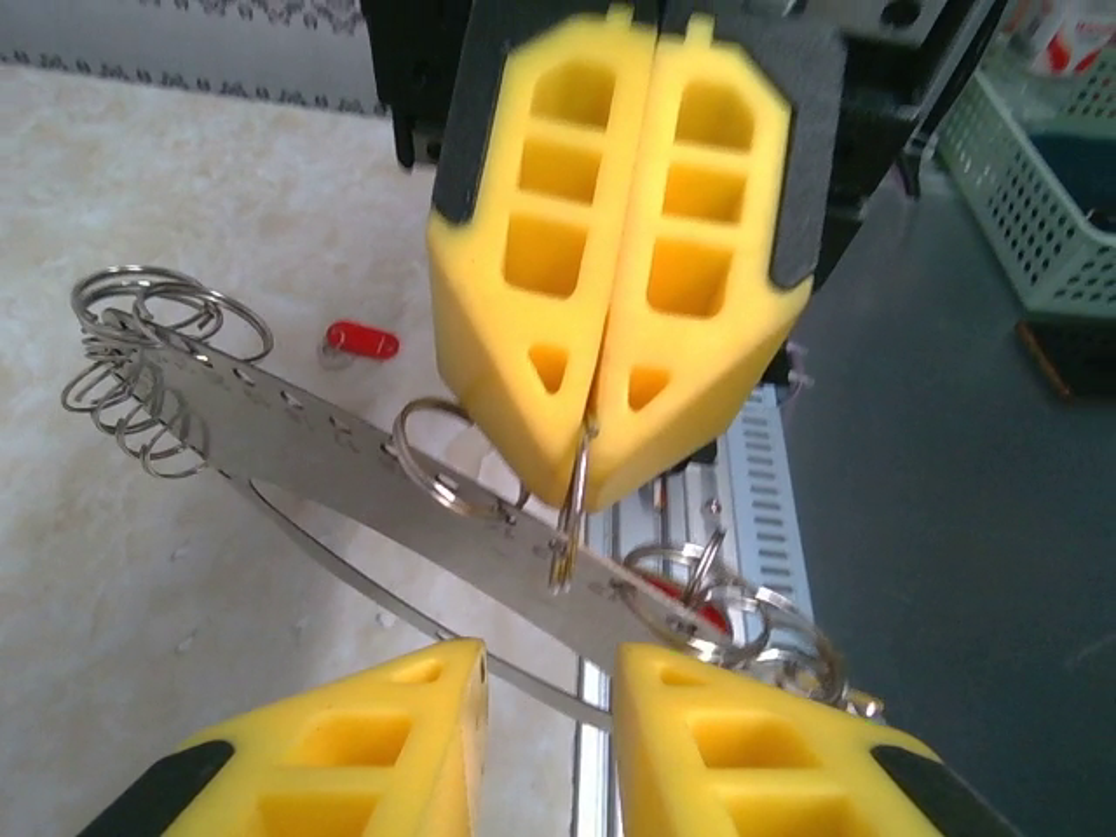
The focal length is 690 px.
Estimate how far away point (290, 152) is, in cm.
58.0
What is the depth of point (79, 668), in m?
0.322
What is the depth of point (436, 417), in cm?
43.3
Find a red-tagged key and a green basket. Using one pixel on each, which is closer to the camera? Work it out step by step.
Red-tagged key: at (361, 340), depth ≈ 45.4 cm
Green basket: at (1047, 192), depth ≈ 53.5 cm
Comparison: 45.4 < 53.5
Answer: red-tagged key
